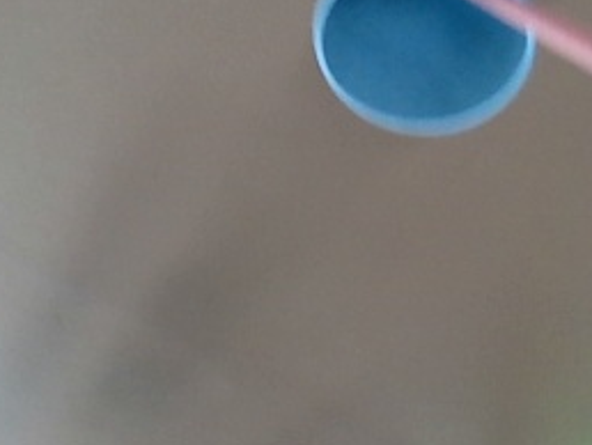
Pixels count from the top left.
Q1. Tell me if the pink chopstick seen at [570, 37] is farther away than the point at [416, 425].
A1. no

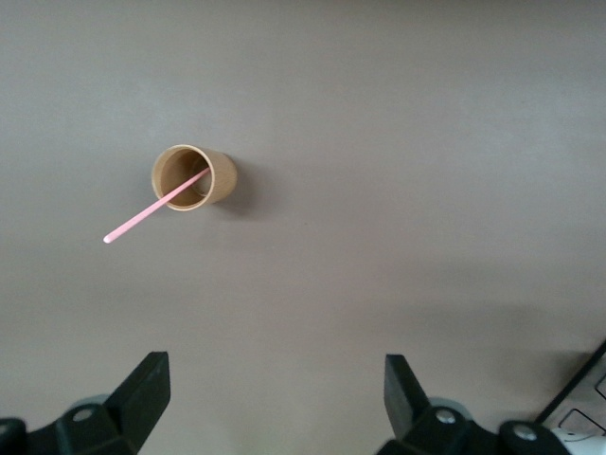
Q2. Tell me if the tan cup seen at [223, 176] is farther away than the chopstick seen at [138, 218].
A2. yes

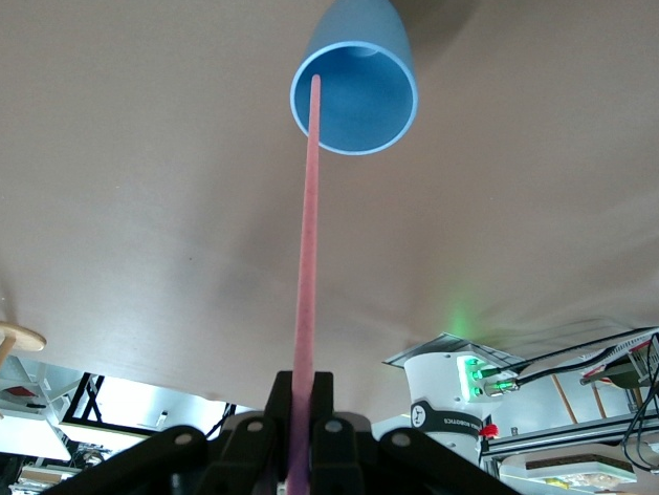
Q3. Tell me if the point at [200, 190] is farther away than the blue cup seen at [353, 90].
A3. yes

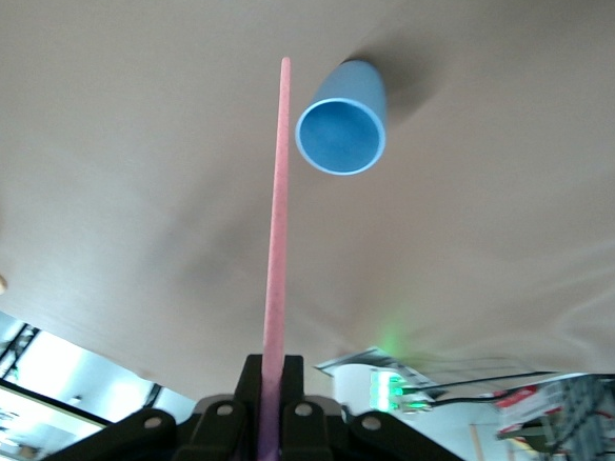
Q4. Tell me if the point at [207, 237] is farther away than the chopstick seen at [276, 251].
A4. yes

